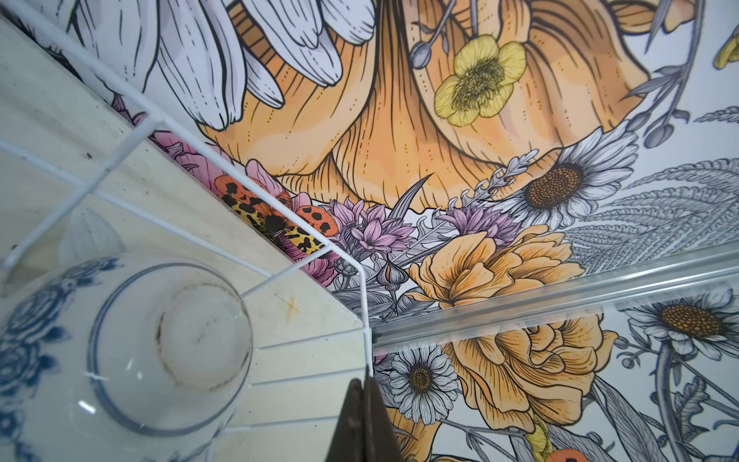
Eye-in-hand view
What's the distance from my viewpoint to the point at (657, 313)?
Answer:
Somewhere near 35 centimetres.
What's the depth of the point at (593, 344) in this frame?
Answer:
Roughly 36 centimetres from the viewpoint.
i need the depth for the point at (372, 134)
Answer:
23 centimetres or so.
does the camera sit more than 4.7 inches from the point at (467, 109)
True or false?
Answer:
true
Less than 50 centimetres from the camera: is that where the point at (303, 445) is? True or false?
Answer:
true
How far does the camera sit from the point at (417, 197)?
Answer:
Roughly 28 centimetres.
